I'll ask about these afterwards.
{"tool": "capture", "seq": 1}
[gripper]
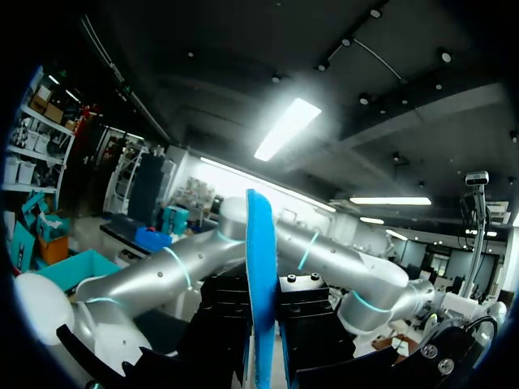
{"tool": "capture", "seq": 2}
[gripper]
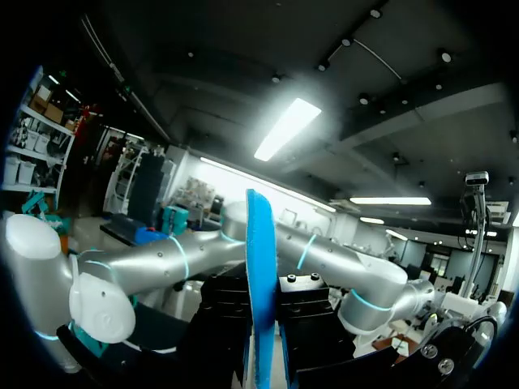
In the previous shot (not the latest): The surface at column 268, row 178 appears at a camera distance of 500 centimeters.
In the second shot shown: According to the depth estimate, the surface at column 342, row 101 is 196 centimeters from the camera.
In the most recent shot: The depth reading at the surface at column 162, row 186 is 163 centimeters.
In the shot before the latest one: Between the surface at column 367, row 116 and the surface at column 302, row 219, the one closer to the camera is the surface at column 367, row 116.
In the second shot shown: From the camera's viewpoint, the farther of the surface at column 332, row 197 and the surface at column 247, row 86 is the surface at column 332, row 197.
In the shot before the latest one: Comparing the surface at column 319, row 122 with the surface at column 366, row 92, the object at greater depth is the surface at column 319, row 122.
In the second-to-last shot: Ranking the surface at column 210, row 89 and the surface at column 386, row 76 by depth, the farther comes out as the surface at column 210, row 89.
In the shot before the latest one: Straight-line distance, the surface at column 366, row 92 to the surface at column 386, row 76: 42 centimeters.
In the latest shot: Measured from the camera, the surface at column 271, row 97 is 244 centimeters away.
